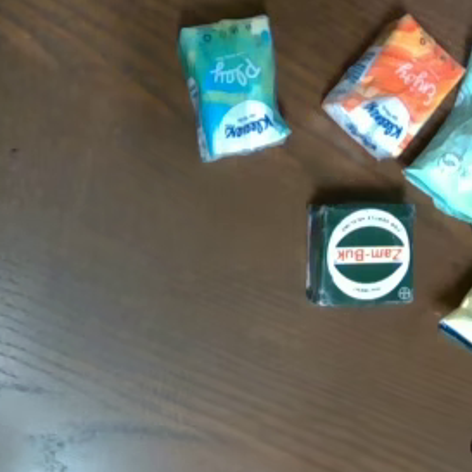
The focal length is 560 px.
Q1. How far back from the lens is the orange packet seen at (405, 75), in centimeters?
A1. Close to 33.2cm.

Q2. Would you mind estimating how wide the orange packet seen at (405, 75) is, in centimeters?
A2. Around 7.3cm, I'd say.

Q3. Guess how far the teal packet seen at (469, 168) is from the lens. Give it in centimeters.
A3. It's about 34.1cm away.

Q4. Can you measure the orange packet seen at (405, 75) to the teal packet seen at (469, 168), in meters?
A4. ~0.069m

